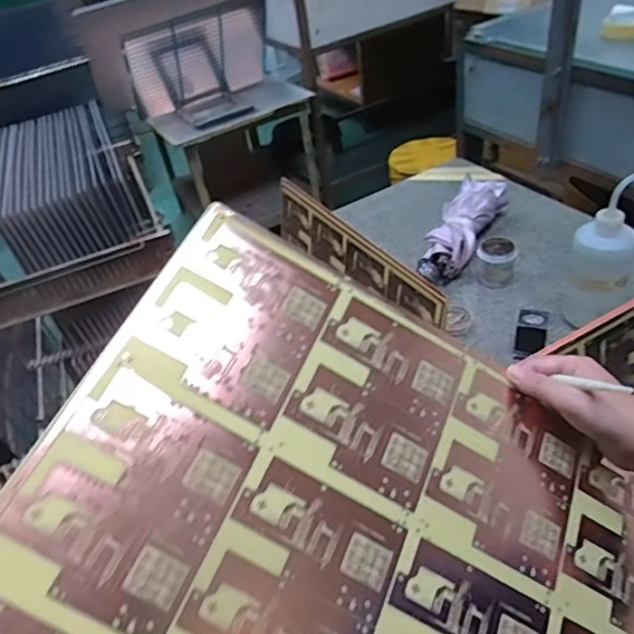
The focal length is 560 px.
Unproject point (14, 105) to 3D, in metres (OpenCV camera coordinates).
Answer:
(-1.104, -0.771, 2.049)

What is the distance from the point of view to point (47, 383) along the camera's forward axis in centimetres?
118.2

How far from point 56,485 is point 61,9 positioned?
2.51 m

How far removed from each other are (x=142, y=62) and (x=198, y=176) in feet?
1.22

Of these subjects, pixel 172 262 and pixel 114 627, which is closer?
pixel 114 627

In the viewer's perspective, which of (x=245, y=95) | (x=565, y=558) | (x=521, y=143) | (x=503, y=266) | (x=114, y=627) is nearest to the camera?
(x=114, y=627)

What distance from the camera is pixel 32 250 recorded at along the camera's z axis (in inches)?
39.74

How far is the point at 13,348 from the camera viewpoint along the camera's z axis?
1.17 metres

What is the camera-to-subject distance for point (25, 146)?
49.46 inches

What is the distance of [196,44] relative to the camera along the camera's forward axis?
1.70 meters

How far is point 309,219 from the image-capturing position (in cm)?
103.9

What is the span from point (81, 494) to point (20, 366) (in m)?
0.96

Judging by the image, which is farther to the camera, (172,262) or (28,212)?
(28,212)

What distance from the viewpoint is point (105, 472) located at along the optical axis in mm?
358

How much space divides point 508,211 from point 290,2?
101.4 cm

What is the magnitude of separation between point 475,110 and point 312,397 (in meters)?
0.96

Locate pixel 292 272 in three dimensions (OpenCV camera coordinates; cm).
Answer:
(-2.1, -3.7, 46.5)

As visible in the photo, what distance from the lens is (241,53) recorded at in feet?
5.77

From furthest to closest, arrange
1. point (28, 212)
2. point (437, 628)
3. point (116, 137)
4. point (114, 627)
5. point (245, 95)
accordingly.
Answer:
point (116, 137)
point (245, 95)
point (28, 212)
point (437, 628)
point (114, 627)

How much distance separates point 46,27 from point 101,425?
98.33 inches

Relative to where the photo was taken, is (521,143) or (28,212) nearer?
(28,212)

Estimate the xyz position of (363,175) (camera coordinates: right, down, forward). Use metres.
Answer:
(0.156, -0.478, 1.924)

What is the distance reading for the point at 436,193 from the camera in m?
1.14
